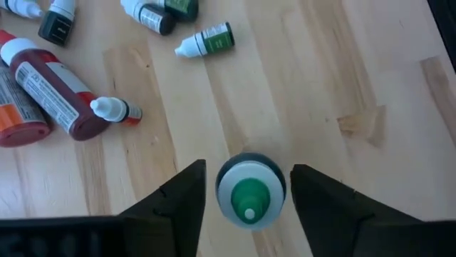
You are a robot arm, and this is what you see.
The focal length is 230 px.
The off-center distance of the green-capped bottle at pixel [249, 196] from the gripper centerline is 0.3 cm to the left.
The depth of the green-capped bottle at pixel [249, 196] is 8.4 cm.
